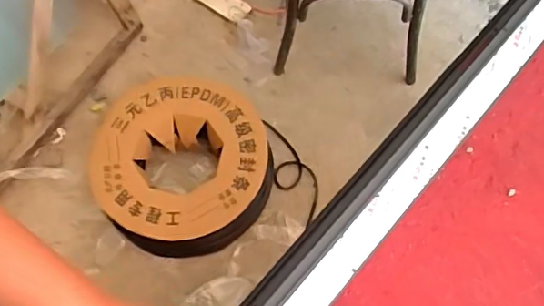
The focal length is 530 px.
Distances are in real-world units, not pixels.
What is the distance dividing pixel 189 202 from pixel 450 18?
110.2cm

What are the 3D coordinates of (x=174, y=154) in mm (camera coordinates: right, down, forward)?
(-272, 4, 1486)

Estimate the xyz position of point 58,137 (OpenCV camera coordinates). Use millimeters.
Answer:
(-604, -45, 1514)

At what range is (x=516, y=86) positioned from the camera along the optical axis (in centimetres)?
66.2

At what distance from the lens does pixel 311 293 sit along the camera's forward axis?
505 mm

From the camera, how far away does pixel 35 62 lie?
1479mm

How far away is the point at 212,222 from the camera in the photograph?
1319 mm

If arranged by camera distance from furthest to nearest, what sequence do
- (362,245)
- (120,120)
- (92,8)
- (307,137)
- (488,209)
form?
(92,8), (307,137), (120,120), (488,209), (362,245)

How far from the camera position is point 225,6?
166.0 cm

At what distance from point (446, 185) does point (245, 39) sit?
113.7 cm

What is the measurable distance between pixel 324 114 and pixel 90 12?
803 mm

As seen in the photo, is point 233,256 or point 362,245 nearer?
point 362,245

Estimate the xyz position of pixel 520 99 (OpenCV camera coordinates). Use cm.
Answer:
(30.7, -6.6, 65.9)

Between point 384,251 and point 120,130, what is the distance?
0.966 meters

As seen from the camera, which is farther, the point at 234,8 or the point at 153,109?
the point at 234,8

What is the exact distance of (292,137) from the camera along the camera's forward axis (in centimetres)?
153.4

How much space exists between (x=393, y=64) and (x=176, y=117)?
26.03 inches

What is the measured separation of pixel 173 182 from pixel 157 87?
0.260 m

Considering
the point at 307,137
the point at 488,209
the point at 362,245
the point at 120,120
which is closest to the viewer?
the point at 362,245

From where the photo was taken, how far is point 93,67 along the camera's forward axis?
162.1 cm

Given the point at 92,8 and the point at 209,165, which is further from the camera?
the point at 92,8

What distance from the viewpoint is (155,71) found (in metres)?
1.624

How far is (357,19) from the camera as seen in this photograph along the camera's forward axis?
67.81 inches
